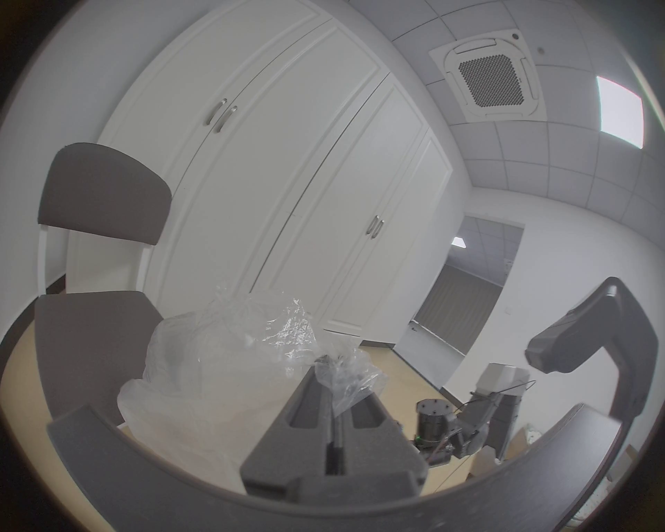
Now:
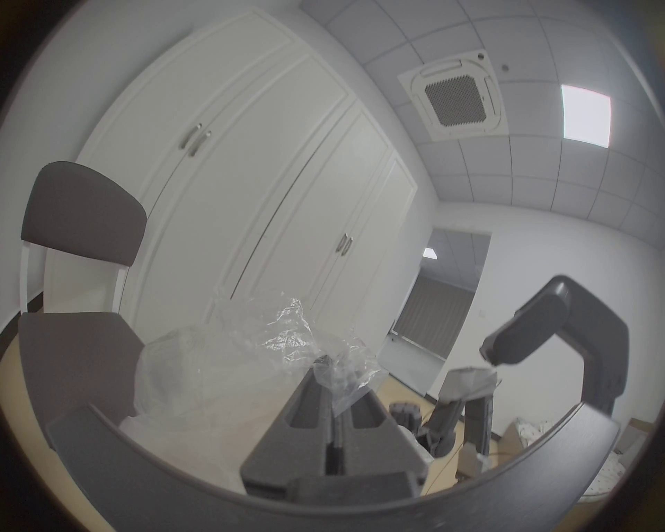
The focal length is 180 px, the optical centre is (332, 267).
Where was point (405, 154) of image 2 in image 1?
[438, 136]
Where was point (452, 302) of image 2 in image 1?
[477, 295]
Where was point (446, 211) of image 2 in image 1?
[479, 198]
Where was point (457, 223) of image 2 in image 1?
[489, 212]
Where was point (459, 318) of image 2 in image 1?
[482, 312]
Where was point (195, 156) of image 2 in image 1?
[221, 132]
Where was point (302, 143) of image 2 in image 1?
[333, 118]
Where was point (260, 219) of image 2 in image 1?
[289, 197]
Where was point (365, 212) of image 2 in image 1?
[398, 193]
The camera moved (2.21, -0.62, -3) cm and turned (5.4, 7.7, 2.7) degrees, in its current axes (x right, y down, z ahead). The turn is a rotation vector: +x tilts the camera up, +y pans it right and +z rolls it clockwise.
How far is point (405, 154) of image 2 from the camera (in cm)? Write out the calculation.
Match in image 1: (438, 136)
Lens distortion: too large to triangulate
Estimated depth ~ 194.7 cm
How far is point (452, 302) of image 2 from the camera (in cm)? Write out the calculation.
Match in image 1: (477, 295)
Lens distortion: too large to triangulate
Estimated depth ~ 589.0 cm
